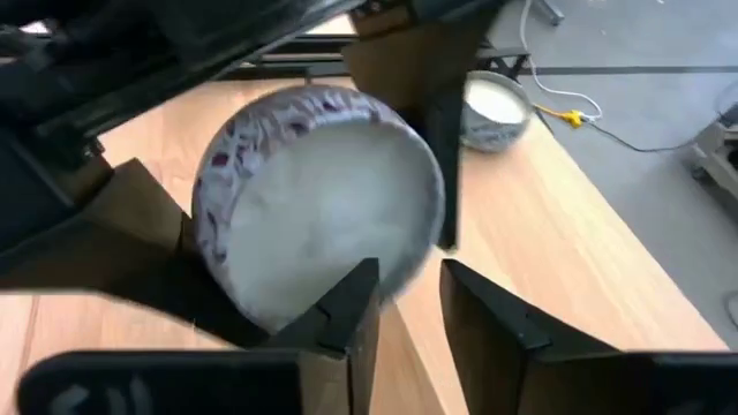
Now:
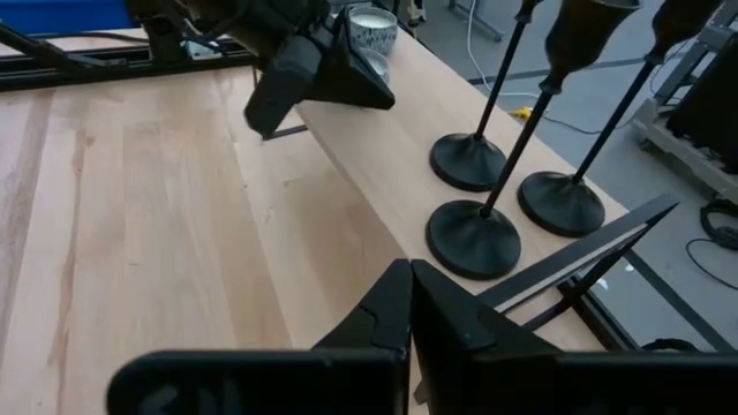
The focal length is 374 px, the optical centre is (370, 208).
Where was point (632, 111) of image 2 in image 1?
[692, 132]
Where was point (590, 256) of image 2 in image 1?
out of view
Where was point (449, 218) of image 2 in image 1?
out of view
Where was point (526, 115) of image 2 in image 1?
[574, 121]
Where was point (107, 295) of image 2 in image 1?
out of view
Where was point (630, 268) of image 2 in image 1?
hidden
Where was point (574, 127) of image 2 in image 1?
[625, 142]
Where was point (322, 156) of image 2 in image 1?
hidden
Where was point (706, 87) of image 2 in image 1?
out of view
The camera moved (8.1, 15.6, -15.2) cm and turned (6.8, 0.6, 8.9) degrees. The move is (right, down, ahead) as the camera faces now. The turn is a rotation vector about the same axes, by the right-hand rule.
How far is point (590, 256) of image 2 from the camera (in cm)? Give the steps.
Same point in image 1: out of view, so can't triangulate
Depth by eye ≈ 23.4 cm
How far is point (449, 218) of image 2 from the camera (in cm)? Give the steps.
Same point in image 1: out of view, so can't triangulate
Depth by eye ≈ 27.1 cm
